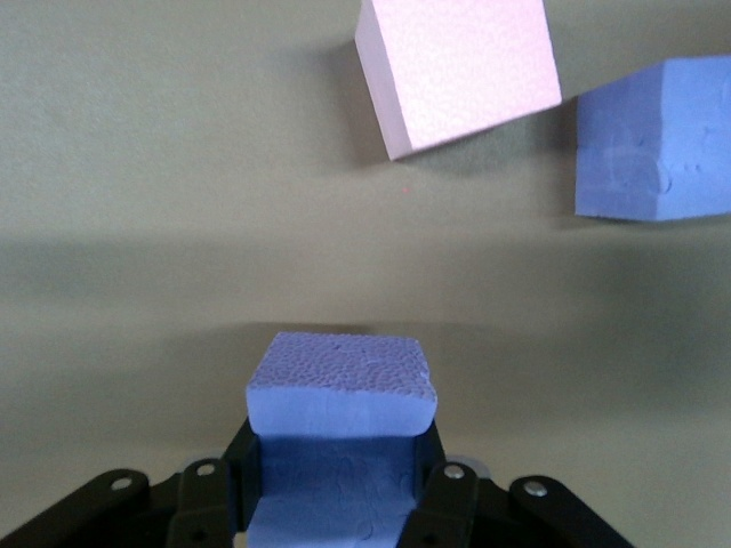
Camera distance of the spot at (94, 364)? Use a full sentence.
Measured from the camera, the spot at (94, 364) is 22.7 cm away.
